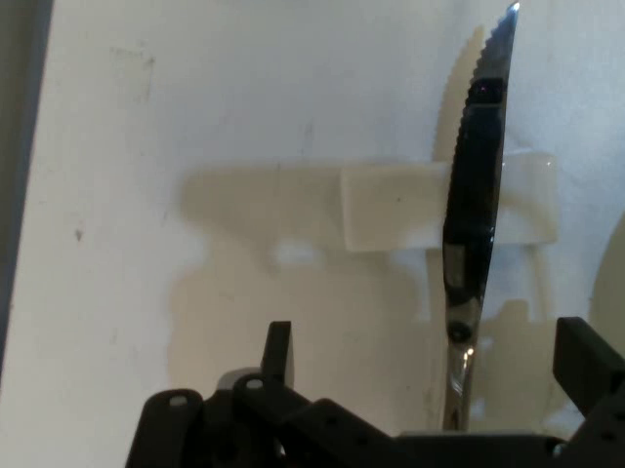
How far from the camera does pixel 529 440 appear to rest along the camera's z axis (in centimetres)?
10.2

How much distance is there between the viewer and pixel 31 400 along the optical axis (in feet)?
0.869

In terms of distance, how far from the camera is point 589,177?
216mm

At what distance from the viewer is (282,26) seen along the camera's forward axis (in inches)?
8.91

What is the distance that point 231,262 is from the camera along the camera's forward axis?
242 mm

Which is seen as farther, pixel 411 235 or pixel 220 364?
pixel 220 364

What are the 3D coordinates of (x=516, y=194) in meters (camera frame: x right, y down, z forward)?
(0.071, -0.014, 0.207)

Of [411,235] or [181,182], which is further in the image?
[181,182]

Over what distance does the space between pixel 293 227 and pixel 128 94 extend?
0.281 feet

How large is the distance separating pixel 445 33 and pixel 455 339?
114mm

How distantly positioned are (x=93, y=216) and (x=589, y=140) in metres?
0.196

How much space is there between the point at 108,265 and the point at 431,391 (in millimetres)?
143

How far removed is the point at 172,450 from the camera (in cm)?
10.5

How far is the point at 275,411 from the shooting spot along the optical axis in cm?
11.5

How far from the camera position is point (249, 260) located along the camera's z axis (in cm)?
24.0

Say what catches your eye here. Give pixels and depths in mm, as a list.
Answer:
- knife (474, 196): 202 mm

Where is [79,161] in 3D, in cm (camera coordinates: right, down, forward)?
(-9.7, -3.0, 24.7)
